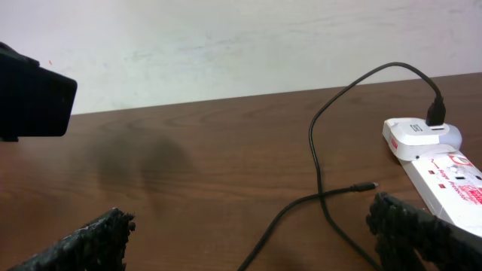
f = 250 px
Input: How far to the side of the end effector does the socket at pixel x=444, y=163 lie in cm? Number only. Count left as positive.
Output: -23.8
Input: what depth is the socket at pixel x=444, y=163 at
I need it in cm. Number only.
Output: 28.1
